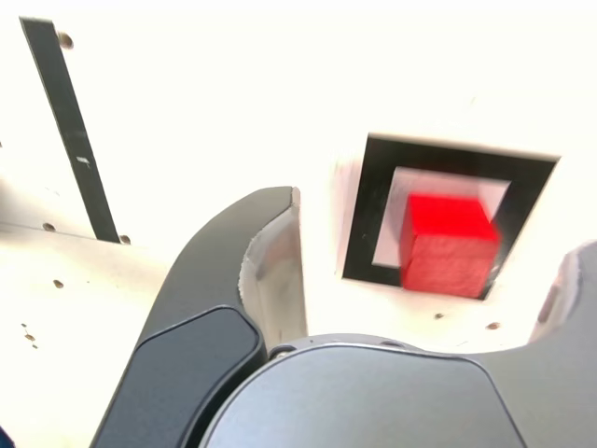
**Question:** Estimate how far from the lens the red cube at (x=448, y=245) is. [m]
**Answer:** approximately 0.179 m

**Question:** distance the narrow black strip at (x=70, y=126) and the red cube at (x=448, y=245)
[m]
**Answer:** approximately 0.231 m

**Question:** Camera-to-point (x=113, y=149) range (m)?
**Answer:** approximately 0.229 m

**Question:** Find the depth of point (x=215, y=290). [m]
**Answer:** approximately 0.077 m

